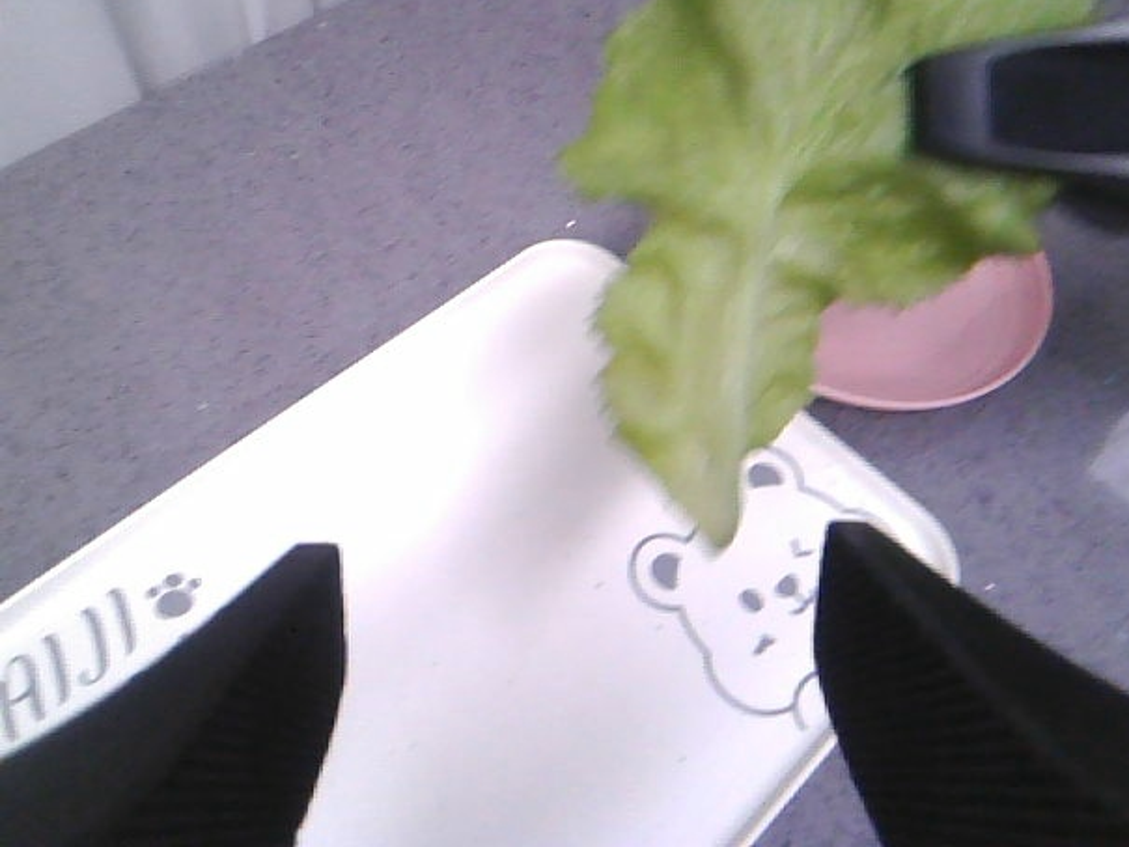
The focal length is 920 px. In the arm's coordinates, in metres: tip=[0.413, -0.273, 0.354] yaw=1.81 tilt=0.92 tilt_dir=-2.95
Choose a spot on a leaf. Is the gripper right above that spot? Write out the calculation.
Leaf: pixel (749, 120)
Going straight down, the gripper lands at: (517, 810)
Gap right in the picture ≈ 0.042 m
Gap up in the picture ≈ 0.118 m
Picture right, in the arm's axes = (cos(yaw), sin(yaw)) = (cos(1.81), sin(1.81)) = (-0.237, 0.972)
Picture up, in the arm's axes = (-sin(yaw), cos(yaw)) = (-0.972, -0.237)
Move = gap right × picture right + gap up × picture up = 0.042 × (-0.237, 0.972) + 0.118 × (-0.972, -0.237) = (-0.125, 0.013) m
New position = tip + move = (0.413, -0.273) + (-0.125, 0.013) = (0.288, -0.260) m
Distance to move = √((-0.125)² + 0.013²) = 0.126 m
Lined up (within 0.02 m)? 0.126 ≥ 0.02, so no
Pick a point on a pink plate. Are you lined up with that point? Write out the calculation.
Pink plate: pixel (935, 353)
Going straight down, the gripper lands at: (517, 810)
Gap right in the picture ≈ 0.215 m
Gap up in the picture ≈ 0.218 m
Picture right, in the arm's axes = (cos(yaw), sin(yaw)) = (cos(1.81), sin(1.81)) = (-0.237, 0.972)
Picture up, in the arm's axes = (-sin(yaw), cos(yaw)) = (-0.972, -0.237)
Move = gap right × picture right + gap up × picture up = 0.215 × (-0.237, 0.972) + 0.218 × (-0.972, -0.237) = (-0.263, 0.157) m
New position = tip + move = (0.413, -0.273) + (-0.263, 0.157) = (0.150, -0.116) m
Distance to move = √((-0.263)² + 0.157²) = 0.306 m
Lined up (within 0.02 m)? 0.306 ≥ 0.02, so no
